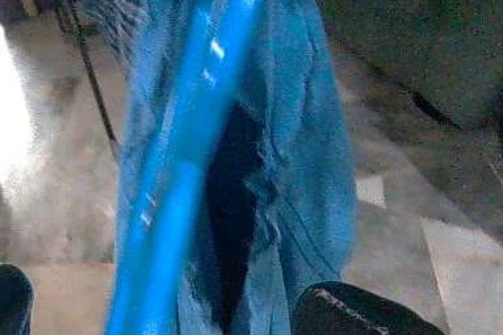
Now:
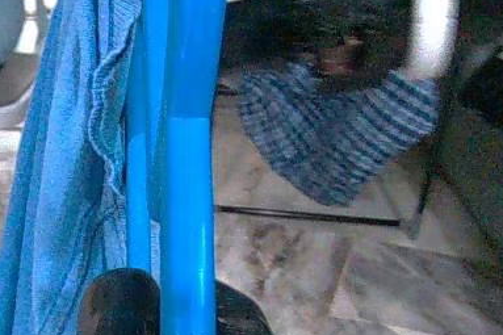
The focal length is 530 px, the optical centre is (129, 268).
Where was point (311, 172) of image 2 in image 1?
hidden
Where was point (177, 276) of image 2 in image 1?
moved
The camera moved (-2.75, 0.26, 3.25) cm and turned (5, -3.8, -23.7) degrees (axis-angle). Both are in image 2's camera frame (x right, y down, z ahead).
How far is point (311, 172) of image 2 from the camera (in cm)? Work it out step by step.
Same point in image 1: hidden, so can't triangulate
Depth by eye: about 84.2 cm
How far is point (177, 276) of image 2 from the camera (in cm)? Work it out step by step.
Same point in image 1: it moved, so can't triangulate
Depth by eye: about 6.7 cm
